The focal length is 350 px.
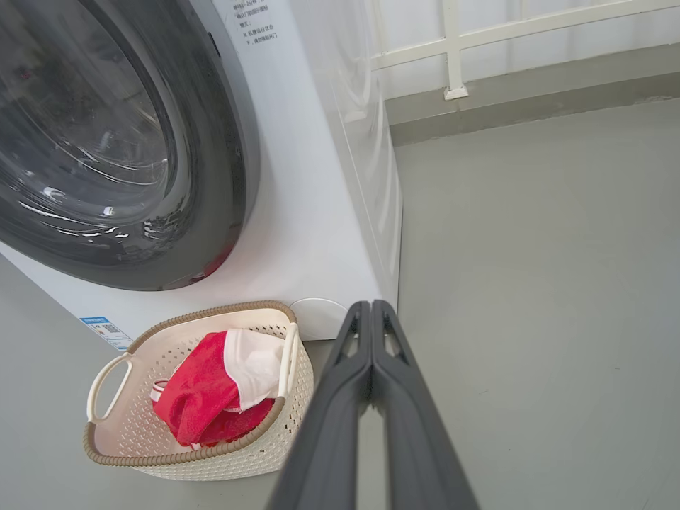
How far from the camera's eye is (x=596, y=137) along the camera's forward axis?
84.4 centimetres

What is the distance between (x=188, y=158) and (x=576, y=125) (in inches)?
39.77

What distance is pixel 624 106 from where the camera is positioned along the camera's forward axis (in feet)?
2.982

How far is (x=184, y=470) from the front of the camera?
42.6 cm

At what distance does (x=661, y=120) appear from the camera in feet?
2.662

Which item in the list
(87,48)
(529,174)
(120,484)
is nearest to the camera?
(87,48)

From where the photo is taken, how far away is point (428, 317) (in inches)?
23.80

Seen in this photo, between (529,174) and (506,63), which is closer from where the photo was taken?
(529,174)

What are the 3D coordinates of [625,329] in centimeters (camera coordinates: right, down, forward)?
(41.6, 10.8, 47.6)

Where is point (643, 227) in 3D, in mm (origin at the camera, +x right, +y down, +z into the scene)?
(559, -52, 597)

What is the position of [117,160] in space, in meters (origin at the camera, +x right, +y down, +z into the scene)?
(-0.297, -0.127, 0.472)

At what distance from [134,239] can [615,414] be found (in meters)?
0.660

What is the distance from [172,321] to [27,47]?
1.335ft

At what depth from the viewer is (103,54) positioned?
364 mm

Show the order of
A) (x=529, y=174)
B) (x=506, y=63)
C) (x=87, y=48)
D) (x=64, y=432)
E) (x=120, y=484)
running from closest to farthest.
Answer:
(x=87, y=48)
(x=120, y=484)
(x=64, y=432)
(x=529, y=174)
(x=506, y=63)

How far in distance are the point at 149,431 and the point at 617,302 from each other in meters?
0.750

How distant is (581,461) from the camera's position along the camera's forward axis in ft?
1.247

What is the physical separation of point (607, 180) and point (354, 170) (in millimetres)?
632

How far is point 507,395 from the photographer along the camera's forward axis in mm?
464

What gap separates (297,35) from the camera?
1.013ft

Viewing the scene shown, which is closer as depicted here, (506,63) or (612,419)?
(612,419)

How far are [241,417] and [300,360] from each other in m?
0.108

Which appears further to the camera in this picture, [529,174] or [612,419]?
[529,174]
